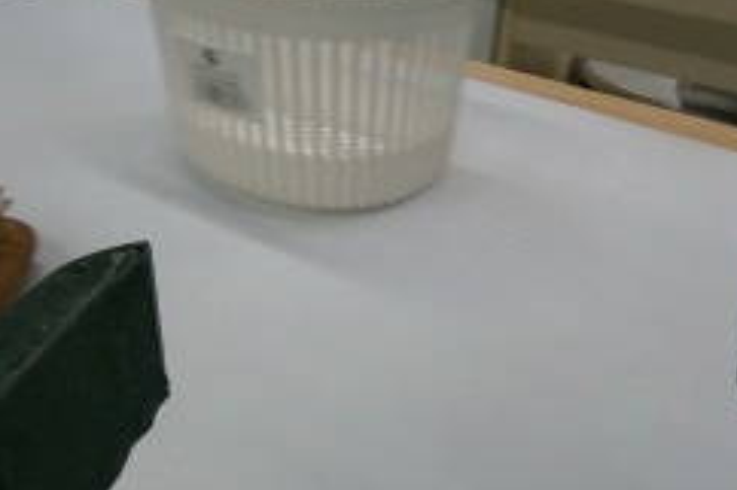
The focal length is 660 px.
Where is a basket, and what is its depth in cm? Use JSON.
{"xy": [312, 22], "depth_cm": 25.1}
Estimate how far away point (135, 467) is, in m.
0.187
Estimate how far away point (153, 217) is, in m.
0.297
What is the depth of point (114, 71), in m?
0.441
